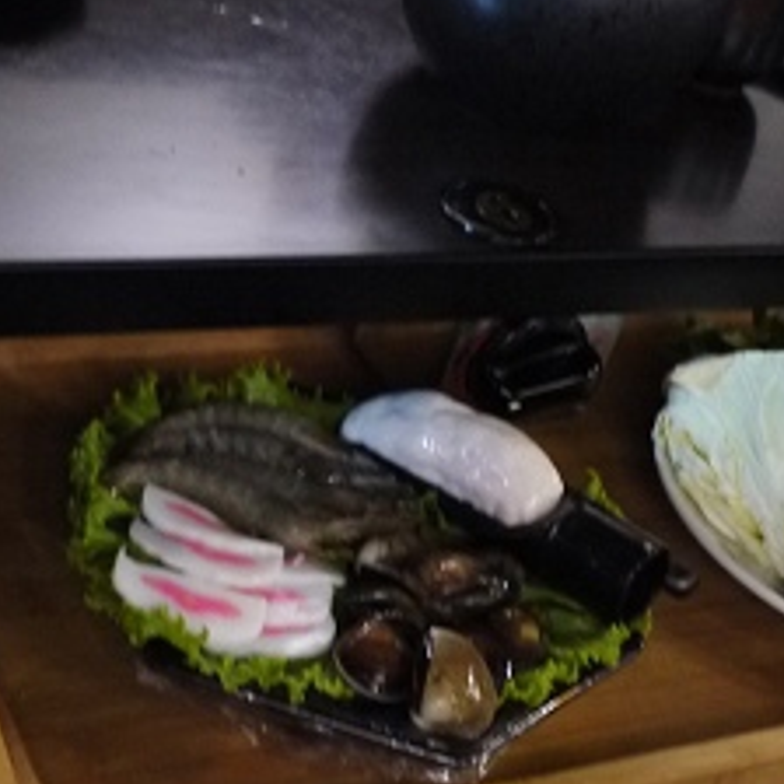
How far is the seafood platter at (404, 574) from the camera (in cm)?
78.1
